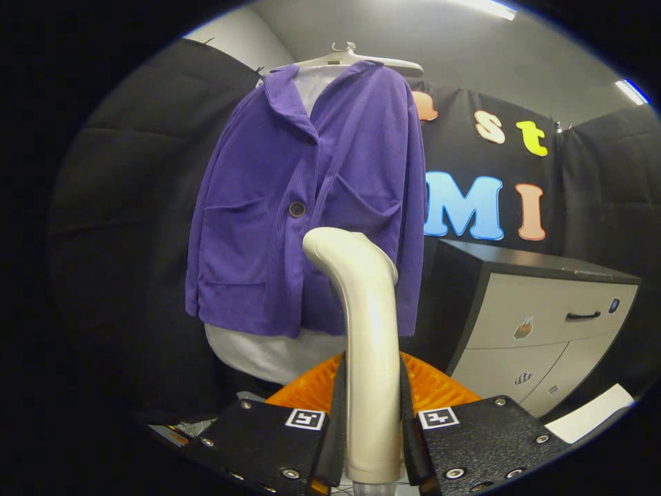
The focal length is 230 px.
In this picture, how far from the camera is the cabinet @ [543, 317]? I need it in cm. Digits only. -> 21.9
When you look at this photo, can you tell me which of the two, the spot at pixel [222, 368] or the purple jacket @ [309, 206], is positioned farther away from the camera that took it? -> spot at pixel [222, 368]
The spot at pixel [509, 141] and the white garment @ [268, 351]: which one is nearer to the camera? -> white garment @ [268, 351]
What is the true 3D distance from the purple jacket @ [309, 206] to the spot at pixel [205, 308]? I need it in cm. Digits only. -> 28.1
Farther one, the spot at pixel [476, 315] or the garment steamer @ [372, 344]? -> spot at pixel [476, 315]
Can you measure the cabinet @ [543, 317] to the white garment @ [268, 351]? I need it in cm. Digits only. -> 46.4
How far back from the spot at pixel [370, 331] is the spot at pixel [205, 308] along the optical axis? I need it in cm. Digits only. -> 24.2
